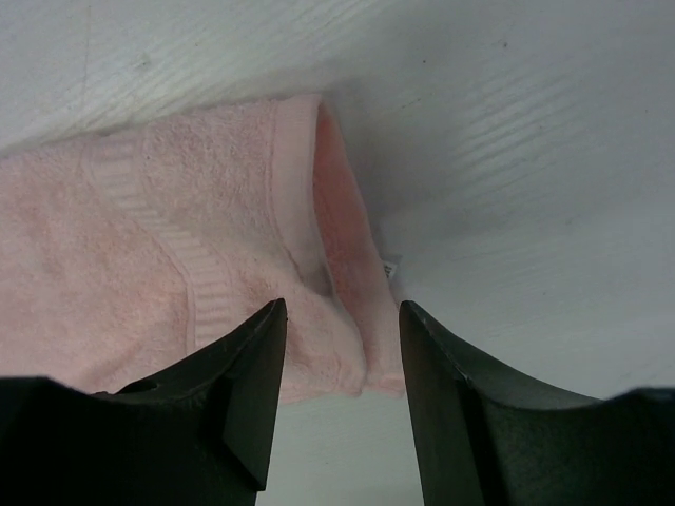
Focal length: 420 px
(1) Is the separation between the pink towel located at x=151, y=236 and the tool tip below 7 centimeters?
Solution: no
